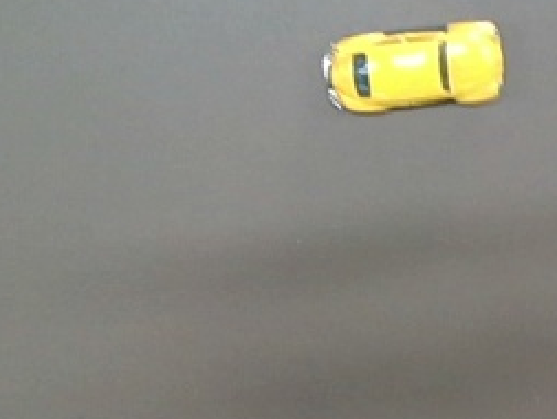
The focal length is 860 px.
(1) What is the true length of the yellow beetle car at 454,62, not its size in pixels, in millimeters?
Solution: Lengthwise, the yellow beetle car at 454,62 comes in at around 108 mm.
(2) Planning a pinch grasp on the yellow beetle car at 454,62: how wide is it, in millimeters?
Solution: To grasp the yellow beetle car at 454,62, the gripper must open about 44 mm.
